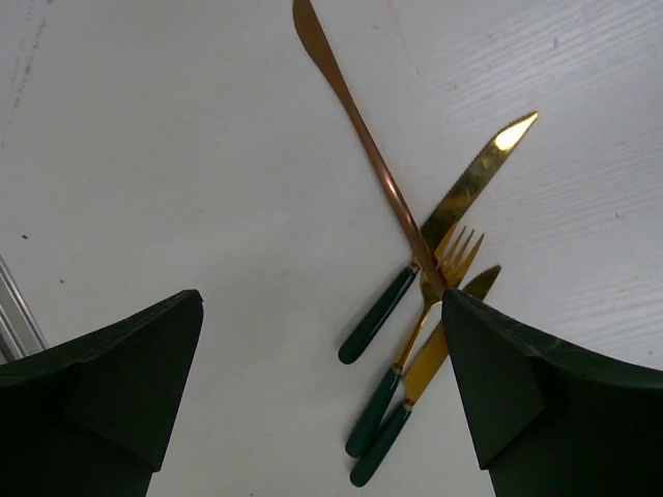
Query: which one closer to camera, pixel [484, 354] or pixel [429, 167]?
Result: pixel [484, 354]
Query: Is the separation between pixel [522, 40] and the camera under 50 centimetres?
Result: yep
Query: I want to know how far pixel [512, 82] is from the camera. A rough figure will do. Don't use digits.
Result: twenty-three centimetres
